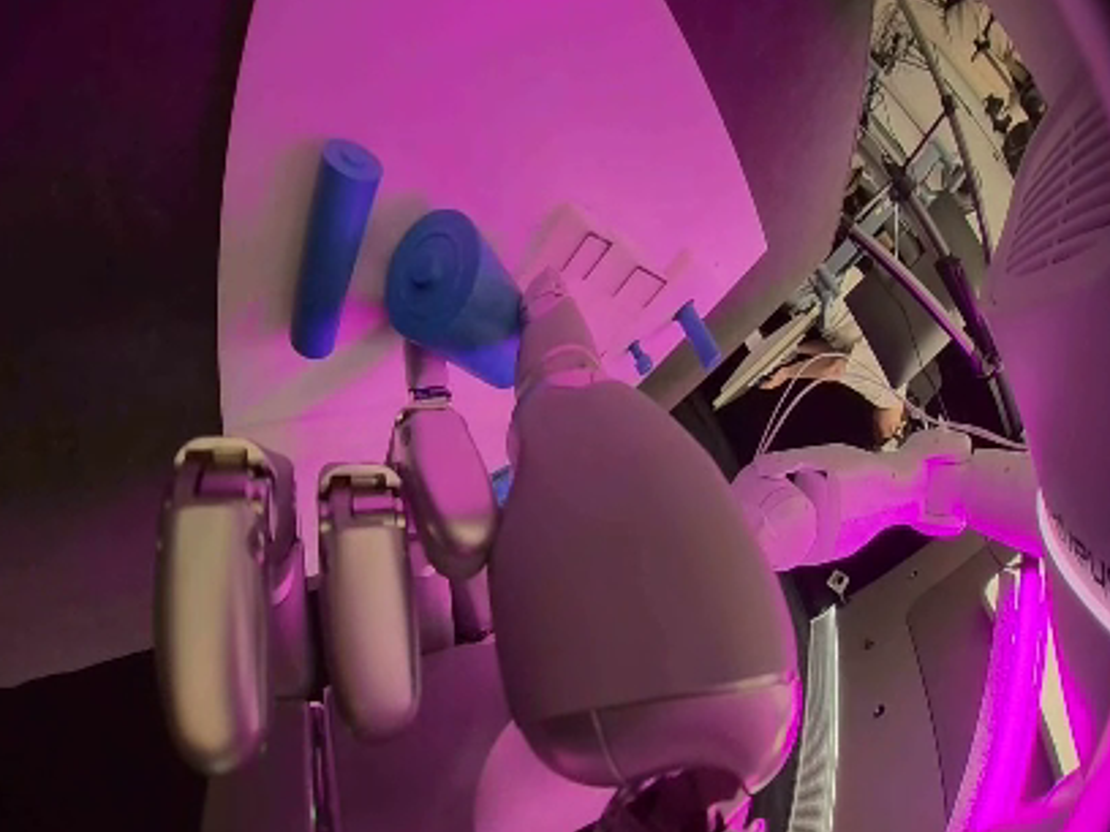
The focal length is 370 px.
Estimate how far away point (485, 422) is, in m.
0.238
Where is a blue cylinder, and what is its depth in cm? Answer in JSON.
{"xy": [335, 246], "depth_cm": 8.3}
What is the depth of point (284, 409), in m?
0.128
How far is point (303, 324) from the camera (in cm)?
9.7
